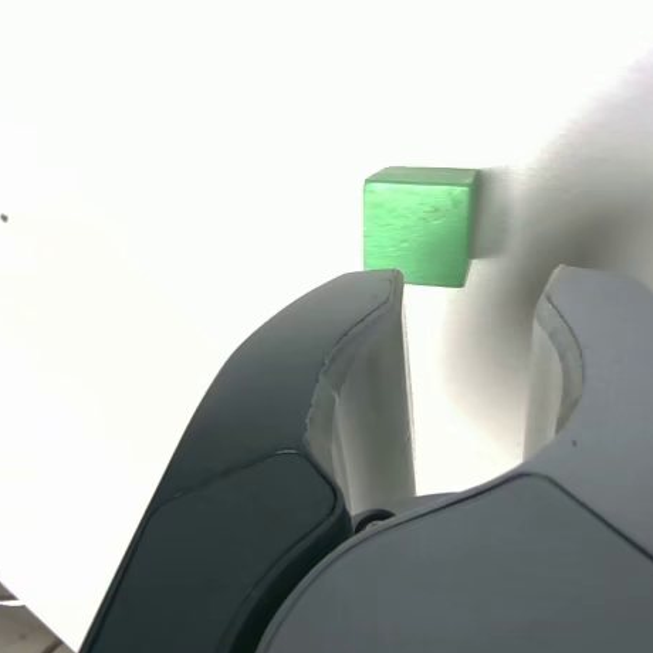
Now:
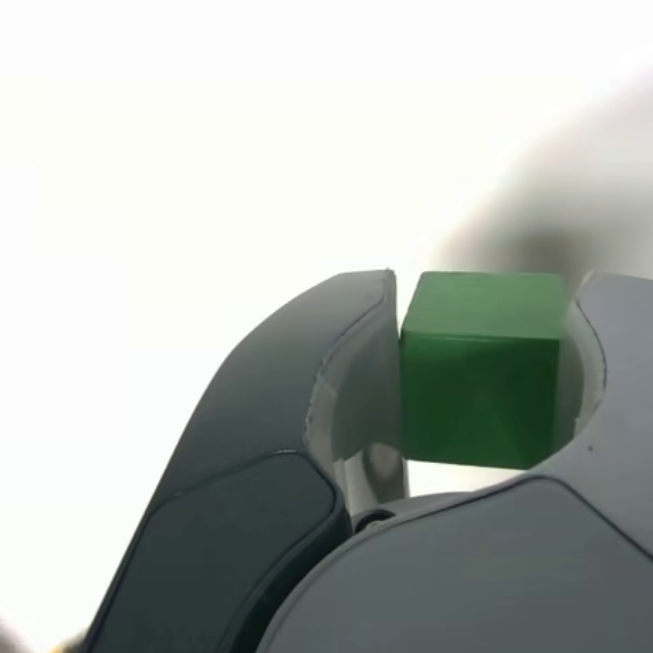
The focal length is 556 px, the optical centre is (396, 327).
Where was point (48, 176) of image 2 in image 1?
[122, 268]
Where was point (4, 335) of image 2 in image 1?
[100, 421]
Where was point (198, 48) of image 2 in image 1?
[243, 127]
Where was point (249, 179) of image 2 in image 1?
[308, 244]
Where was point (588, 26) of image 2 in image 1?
[639, 34]
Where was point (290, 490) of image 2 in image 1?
on the gripper
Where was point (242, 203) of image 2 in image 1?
[304, 268]
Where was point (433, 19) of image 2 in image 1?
[472, 57]
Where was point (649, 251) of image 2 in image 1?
out of view
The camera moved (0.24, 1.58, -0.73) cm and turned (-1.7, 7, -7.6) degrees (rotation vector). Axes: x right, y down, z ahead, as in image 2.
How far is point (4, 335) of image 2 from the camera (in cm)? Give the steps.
Same point in image 1: (100, 421)
Lens distortion: small
Corrected for the turn = (100, 421) rotated by (1.7, -7, 7.6) degrees = (-2, 363)
Disparity in y = 363 − 335 = 28 px
Pixels from centre = 363 − 327 = 36 px
Depth = (focal length × move down − pixels from centre × move ahead) / disparity = (556 × 1.58 − 36 × (-0.73)) / 28 = (878.48 − (-26.28)) / 28 = 904.76 / 28 = 32.3 cm
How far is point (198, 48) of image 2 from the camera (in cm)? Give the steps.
Same point in image 1: (243, 127)
Lens distortion: small
Corrected for the turn = (243, 127) rotated by (1.7, -7, 7.6) degrees = (196, 76)
Disparity in y = 76 − 48 = 28 px
Pixels from centre = 76 − 327 = -251 px
Depth = (focal length × move down − pixels from centre × move ahead) / disparity = (556 × 1.58 − (-251) × (-0.73)) / 28 = (878.48 − 183.23) / 28 = 695.25 / 28 = 24.8 cm
